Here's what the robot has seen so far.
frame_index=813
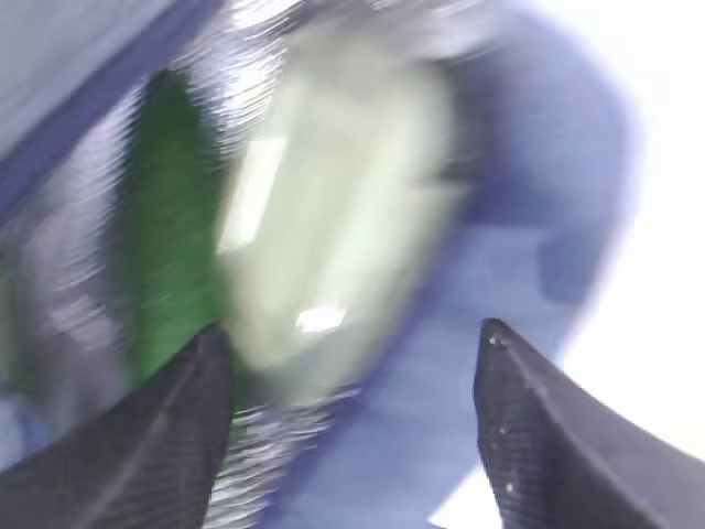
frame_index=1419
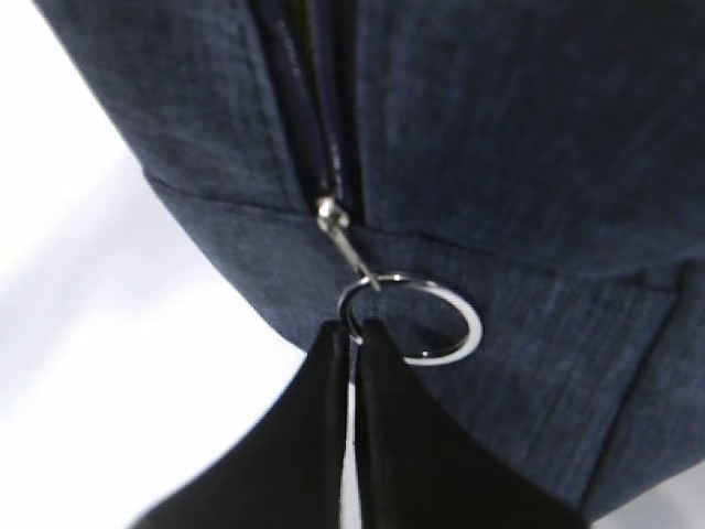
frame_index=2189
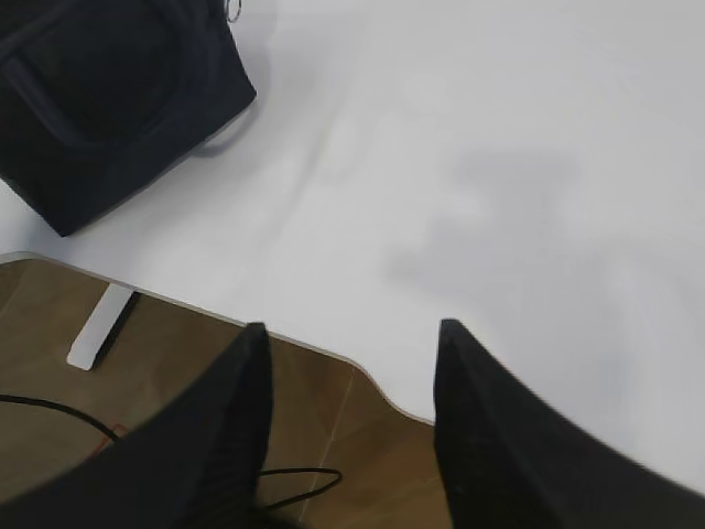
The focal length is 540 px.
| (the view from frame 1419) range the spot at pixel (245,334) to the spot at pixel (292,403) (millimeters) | 118 |
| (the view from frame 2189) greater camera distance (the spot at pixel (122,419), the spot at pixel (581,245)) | spot at pixel (122,419) |
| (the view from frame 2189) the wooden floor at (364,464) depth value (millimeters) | 1135 |
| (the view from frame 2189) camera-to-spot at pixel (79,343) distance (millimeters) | 1247 |
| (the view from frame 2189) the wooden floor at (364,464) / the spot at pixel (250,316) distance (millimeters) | 796 |
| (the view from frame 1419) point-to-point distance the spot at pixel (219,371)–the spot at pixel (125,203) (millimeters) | 108 |
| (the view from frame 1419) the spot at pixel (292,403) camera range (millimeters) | 86 |
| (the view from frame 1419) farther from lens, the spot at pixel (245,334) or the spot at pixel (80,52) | spot at pixel (245,334) |
